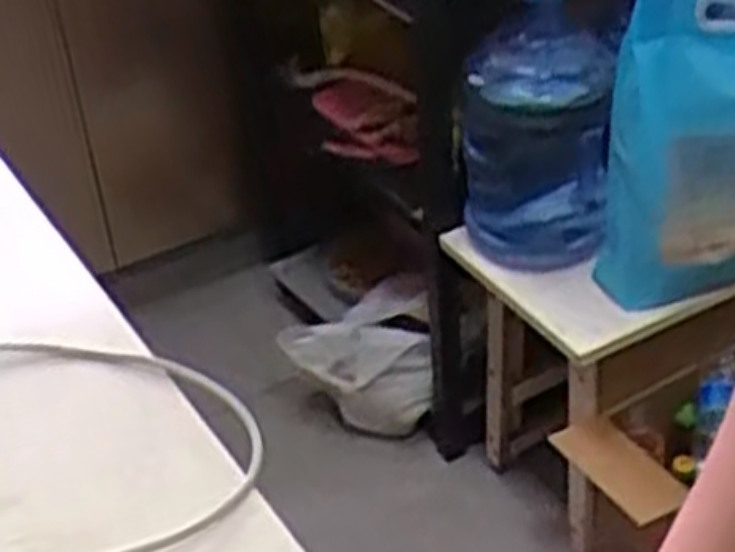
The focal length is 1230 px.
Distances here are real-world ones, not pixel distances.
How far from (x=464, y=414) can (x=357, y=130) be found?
18.82 inches

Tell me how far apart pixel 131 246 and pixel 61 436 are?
4.384ft

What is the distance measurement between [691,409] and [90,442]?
1.00 m

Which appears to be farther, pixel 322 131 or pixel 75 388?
pixel 322 131

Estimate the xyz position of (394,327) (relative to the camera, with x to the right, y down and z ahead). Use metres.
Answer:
(0.044, 0.084, 1.992)

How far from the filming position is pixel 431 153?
169.8 centimetres

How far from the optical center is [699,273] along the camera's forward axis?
1.54m

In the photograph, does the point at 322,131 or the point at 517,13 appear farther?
the point at 322,131

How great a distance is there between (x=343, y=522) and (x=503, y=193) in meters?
0.63

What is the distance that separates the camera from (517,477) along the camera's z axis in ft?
6.32

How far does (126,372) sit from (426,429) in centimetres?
112.6

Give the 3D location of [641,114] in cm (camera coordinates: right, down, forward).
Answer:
(31.6, -18.7, 140.2)

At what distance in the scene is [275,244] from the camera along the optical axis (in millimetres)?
2213

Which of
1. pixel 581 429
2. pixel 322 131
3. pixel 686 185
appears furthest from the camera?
pixel 322 131

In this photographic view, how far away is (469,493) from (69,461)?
3.732ft

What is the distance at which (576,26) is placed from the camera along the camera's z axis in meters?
1.49

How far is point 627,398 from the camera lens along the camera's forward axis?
1610 millimetres

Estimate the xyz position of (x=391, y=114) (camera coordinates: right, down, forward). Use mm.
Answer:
(36, -237, 1808)

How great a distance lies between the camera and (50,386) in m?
0.92

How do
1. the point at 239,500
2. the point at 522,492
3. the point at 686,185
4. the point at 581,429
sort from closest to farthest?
the point at 239,500 → the point at 686,185 → the point at 581,429 → the point at 522,492

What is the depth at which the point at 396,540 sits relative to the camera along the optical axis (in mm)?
1879

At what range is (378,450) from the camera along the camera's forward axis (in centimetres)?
201.4

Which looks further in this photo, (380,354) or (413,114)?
(380,354)
